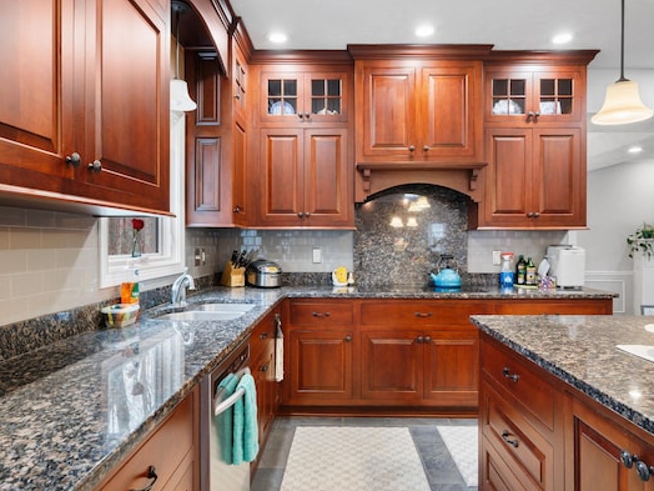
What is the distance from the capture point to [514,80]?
328 cm

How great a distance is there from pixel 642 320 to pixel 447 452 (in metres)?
1.35

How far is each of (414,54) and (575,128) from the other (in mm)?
1386

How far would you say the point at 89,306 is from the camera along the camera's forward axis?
1.72 metres

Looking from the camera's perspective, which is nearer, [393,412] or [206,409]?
[206,409]

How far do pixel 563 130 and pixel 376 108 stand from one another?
4.85 feet

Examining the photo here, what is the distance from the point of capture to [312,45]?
316cm

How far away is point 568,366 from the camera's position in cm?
116

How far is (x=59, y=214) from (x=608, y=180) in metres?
8.15

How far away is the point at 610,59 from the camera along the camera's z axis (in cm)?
329

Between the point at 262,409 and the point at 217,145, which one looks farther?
the point at 217,145

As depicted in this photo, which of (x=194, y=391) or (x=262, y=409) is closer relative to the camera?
(x=194, y=391)

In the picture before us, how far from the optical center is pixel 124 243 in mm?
2108

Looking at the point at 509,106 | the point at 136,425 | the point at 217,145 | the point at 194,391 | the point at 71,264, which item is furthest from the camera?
the point at 509,106

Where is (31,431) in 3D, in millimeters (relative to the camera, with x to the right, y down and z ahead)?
(-539, 339, 782)

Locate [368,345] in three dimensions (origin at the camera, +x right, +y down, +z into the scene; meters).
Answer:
(0.30, 0.72, 3.06)

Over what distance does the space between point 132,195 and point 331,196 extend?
2112mm

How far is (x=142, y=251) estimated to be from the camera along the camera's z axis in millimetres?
2341

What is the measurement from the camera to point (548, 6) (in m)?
2.58

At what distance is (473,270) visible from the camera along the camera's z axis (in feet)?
11.8

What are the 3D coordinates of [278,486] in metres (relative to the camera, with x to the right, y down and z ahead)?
(-0.25, 1.25, 2.20)

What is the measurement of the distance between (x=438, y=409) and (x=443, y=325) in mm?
614

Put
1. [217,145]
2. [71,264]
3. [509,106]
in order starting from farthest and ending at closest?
[509,106]
[217,145]
[71,264]
